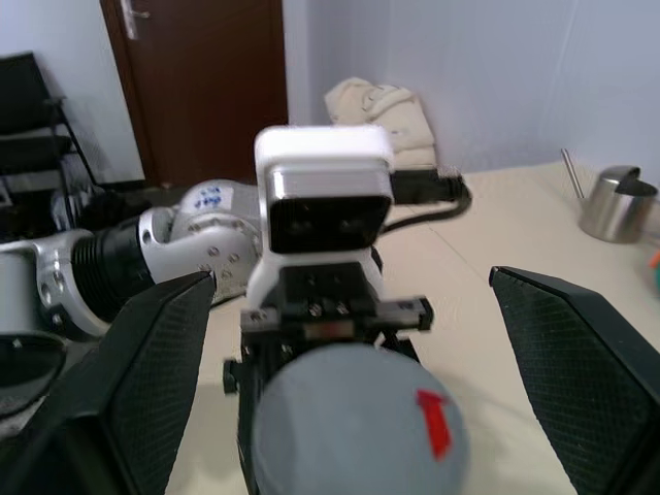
> camera to the point at (x=303, y=404) distance pls
8.8 centimeters
> From where this photo was taken, how far away is the point at (x=324, y=312)?
14.4 centimeters
> Which is the more faraway one, the point at (x=221, y=243) or the point at (x=435, y=177)?
The point at (x=221, y=243)
> Say the depth of the point at (x=399, y=459).
7.7 centimeters
> how far apart the point at (x=303, y=404) and the point at (x=221, y=243)
13.4 centimeters
> Give the 3D distance separating the point at (x=345, y=272) and the point at (x=141, y=324).
9.8 centimeters
> Range to the point at (x=141, y=324)?
7.0 centimeters
> What is the distance between the camera and the point at (x=345, y=272)?
15.9 centimeters
